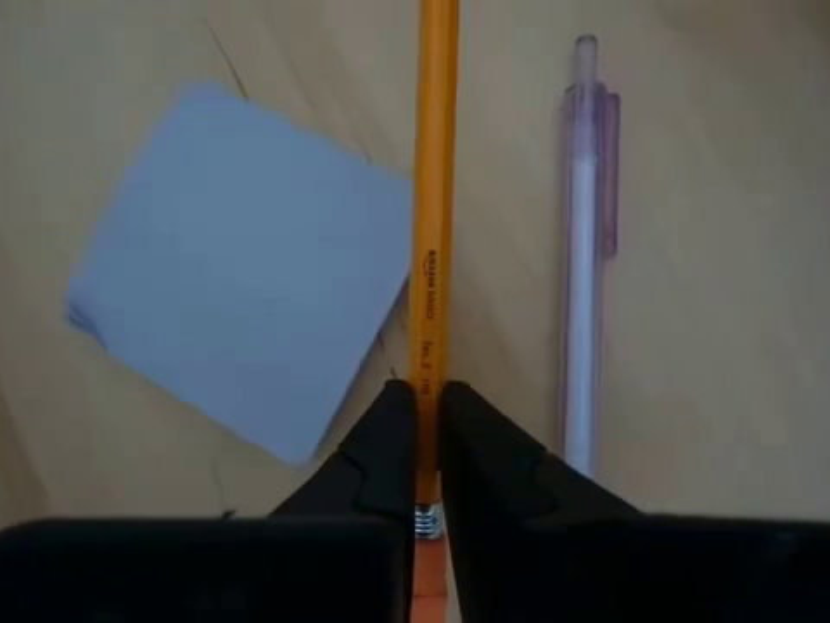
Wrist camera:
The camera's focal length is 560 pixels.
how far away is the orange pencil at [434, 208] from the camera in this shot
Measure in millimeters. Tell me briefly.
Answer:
Somewhere near 96 mm.
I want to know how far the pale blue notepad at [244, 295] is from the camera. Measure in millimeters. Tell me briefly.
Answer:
Around 139 mm.
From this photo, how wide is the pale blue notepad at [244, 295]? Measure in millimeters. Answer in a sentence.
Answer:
I'd put it at 78 mm.
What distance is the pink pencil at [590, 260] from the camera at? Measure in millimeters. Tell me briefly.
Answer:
Around 137 mm.
